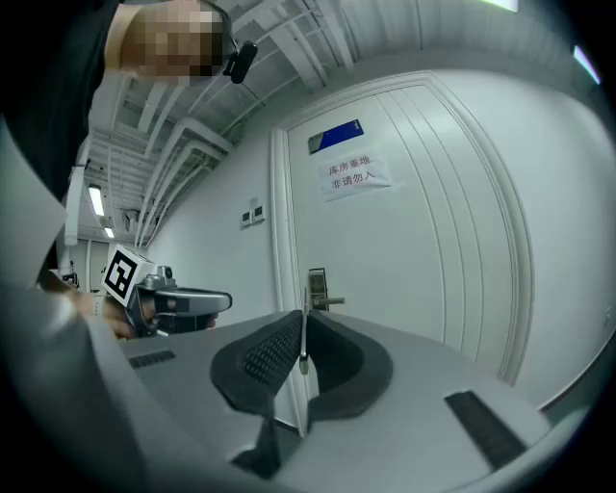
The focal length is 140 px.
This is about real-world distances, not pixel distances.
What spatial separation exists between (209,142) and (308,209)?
49.59 inches

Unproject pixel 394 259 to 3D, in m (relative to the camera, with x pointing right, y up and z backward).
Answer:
(0.317, -0.060, -0.495)

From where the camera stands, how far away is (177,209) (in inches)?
68.03

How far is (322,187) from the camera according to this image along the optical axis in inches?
25.92

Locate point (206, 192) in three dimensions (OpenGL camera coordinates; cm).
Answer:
(-103.0, 51.6, -124.3)

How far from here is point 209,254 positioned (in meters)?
1.057

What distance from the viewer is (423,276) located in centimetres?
44.0

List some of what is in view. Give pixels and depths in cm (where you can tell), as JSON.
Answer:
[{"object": "key", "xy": [304, 331]}, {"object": "lock", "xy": [317, 288], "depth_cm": 61.0}]

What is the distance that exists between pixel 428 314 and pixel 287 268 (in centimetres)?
62.0

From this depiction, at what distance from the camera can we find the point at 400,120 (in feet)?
1.651

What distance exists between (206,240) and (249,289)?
0.693 metres

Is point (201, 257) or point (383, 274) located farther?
point (201, 257)

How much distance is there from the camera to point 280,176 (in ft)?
2.503

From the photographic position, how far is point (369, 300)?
0.518 meters

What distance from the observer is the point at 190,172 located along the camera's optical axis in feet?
4.122

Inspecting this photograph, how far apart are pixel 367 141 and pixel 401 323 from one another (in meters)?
0.795

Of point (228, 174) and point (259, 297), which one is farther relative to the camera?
point (228, 174)

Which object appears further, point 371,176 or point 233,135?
point 233,135
